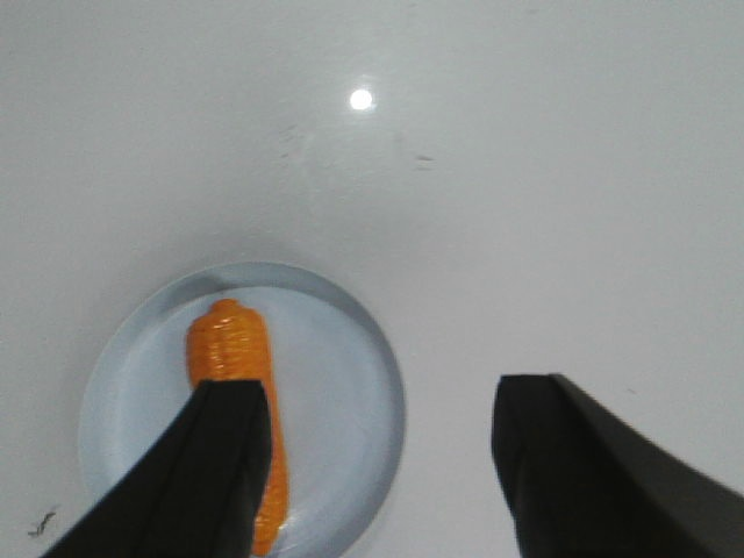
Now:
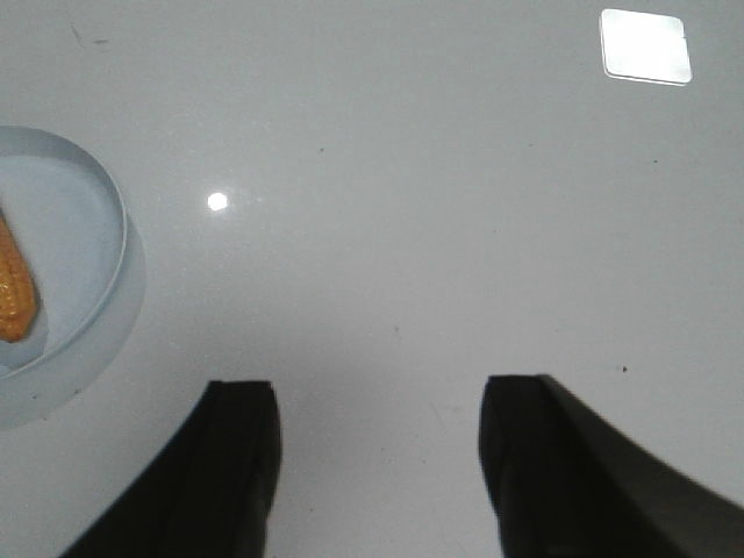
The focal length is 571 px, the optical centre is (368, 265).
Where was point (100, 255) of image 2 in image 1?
[366, 455]
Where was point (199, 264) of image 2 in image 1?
[467, 504]
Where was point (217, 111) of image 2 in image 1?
[531, 298]
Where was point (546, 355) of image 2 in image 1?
out of view
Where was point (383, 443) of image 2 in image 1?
out of view
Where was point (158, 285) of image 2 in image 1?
[418, 516]
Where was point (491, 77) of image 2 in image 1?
out of view
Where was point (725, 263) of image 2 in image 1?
out of view
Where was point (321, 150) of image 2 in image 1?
[638, 394]
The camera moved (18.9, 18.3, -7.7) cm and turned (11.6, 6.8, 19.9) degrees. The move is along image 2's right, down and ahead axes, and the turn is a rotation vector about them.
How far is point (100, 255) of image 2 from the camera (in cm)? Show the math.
In image 1: (366, 455)
Lens distortion: small
Corrected for the turn = (366, 455) rotated by (-11.6, -6.8, -19.9) degrees = (388, 593)
Shift in y = 593 - 255 = 338 px
Pixels from centre = 593 - 265 = 328 px
Depth = (focal length * move down - pixels from centre * move ahead) / shift = (571 * 18.3 - 328 * (-7.7)) / 338 = (10449.3 - (-2525.6)) / 338 = 12974.9 / 338 = 38.4 cm
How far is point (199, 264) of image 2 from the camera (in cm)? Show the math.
In image 1: (467, 504)
Lens distortion: small
Corrected for the turn = (467, 504) rotated by (-11.6, -6.8, -19.9) degrees = (508, 602)
Shift in y = 602 - 264 = 338 px
Pixels from centre = 602 - 265 = 337 px
Depth = (focal length * move down - pixels from centre * move ahead) / shift = (571 * 18.3 - 337 * (-7.7)) / 338 = (10449.3 - (-2594.9)) / 338 = 13044.2 / 338 = 38.6 cm
